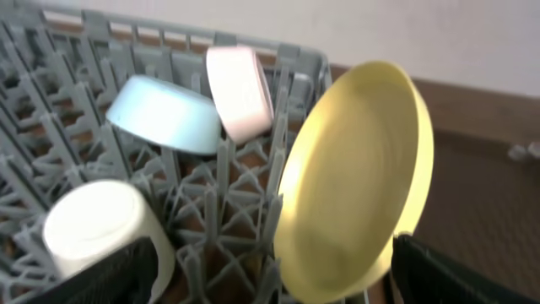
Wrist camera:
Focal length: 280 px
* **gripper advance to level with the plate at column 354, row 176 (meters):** 0.118
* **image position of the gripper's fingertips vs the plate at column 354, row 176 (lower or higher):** lower
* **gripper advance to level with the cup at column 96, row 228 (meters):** 0.056
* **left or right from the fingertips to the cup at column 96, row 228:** left
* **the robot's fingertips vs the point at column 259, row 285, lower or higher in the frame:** higher
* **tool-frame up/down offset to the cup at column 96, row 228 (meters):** 0.041 down
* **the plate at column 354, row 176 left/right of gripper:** right
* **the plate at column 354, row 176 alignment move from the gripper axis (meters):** 0.067 to the right, 0.042 down
